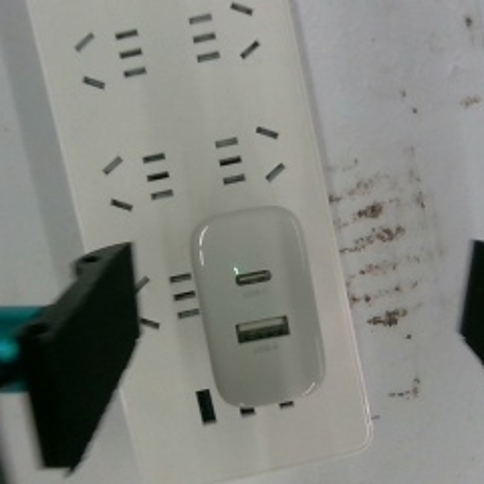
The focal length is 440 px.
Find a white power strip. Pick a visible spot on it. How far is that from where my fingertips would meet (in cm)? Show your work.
Where the fingertips would meet: at (288, 267), depth: about 11.2 cm
White power strip: at (174, 75), depth: about 14.7 cm
Ahead = object depth - fingertip depth = 14.7 - 11.2 = 3.5 cm
Right of the fingertips: about -3.5 cm
Down from the fingertips: about -6.2 cm
Total distance = sqrt(ahead^2 + right^2 + down^2) = sqrt(3.5^2 + (-3.5)^2 + (-6.2)^2) = 7.9 cm
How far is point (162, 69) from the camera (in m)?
0.147
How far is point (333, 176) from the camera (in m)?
0.178
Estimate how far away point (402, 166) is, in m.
0.179
